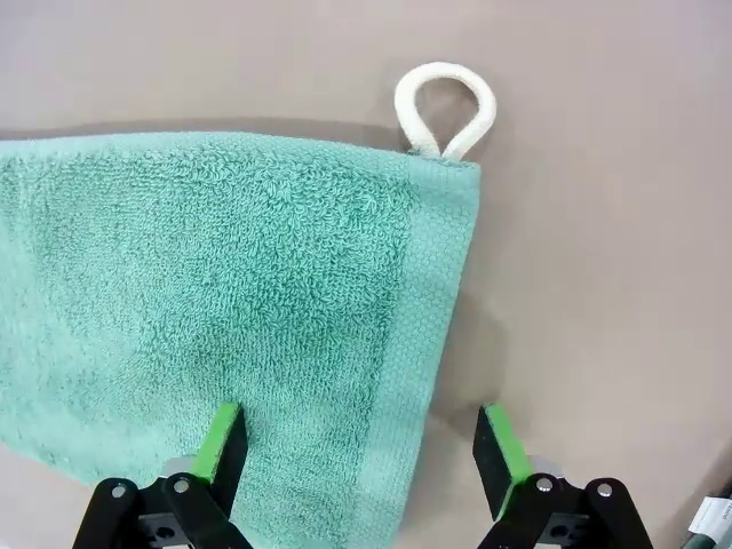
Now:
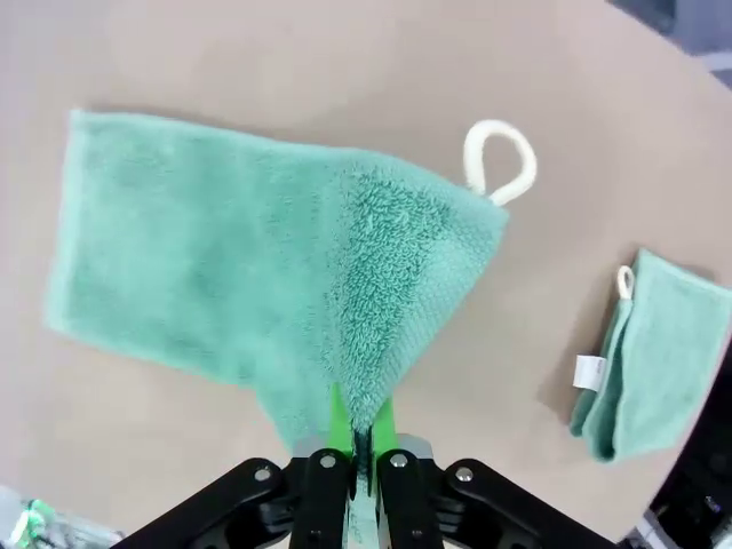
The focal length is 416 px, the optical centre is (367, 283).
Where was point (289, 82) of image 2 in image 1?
[231, 76]
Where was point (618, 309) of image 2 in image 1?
out of view
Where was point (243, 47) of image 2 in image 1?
[149, 20]
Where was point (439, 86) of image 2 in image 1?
[554, 71]
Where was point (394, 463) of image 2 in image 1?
on the gripper
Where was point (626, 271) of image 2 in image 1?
out of view
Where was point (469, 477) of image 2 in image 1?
on the gripper
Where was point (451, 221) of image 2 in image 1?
moved
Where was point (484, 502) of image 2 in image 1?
on the gripper
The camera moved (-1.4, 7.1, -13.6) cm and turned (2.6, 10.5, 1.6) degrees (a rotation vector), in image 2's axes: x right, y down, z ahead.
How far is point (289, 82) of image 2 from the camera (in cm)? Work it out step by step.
In image 1: (231, 76)
Lens distortion: too large to triangulate
Estimated depth ≈ 24.2 cm
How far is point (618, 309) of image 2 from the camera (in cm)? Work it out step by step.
In image 1: out of view, so can't triangulate
Estimated depth ≈ 29.6 cm
